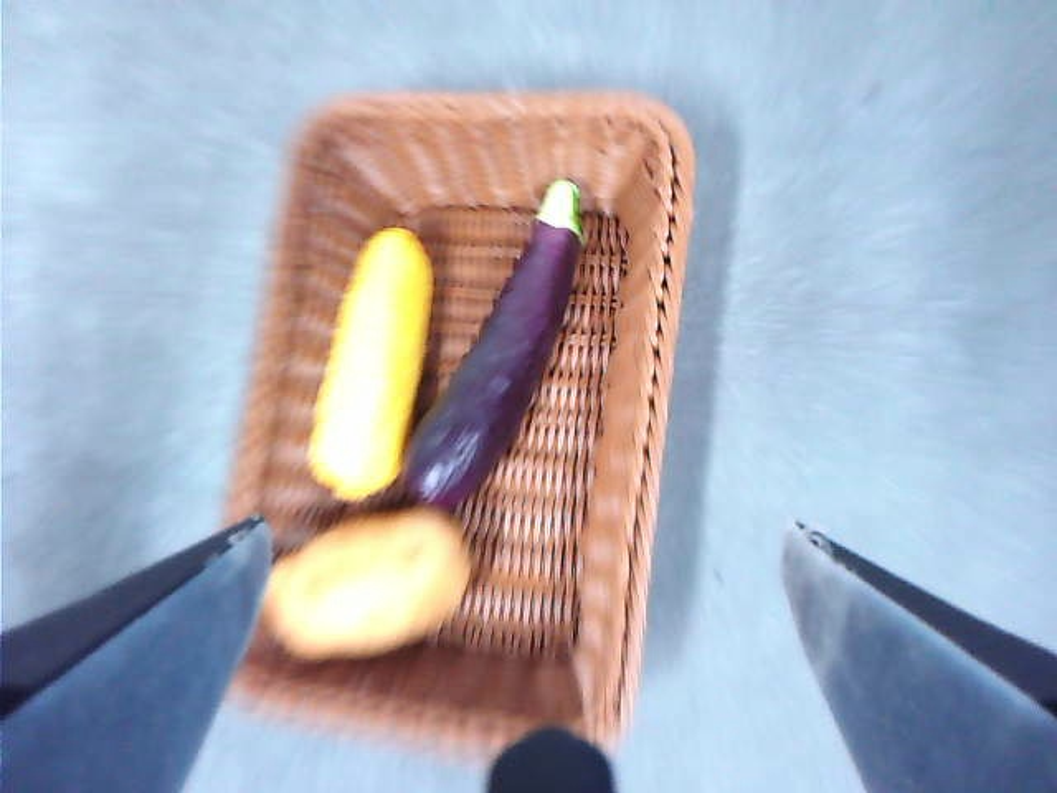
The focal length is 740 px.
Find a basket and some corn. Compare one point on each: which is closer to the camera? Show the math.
Basket: pixel (648, 331), depth ≈ 31.1 cm
Corn: pixel (372, 385), depth ≈ 34.4 cm
Depths: 31.1 < 34.4
Closer: basket
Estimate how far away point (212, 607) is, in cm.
8.8
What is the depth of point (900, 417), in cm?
35.4
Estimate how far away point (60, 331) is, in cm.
44.3
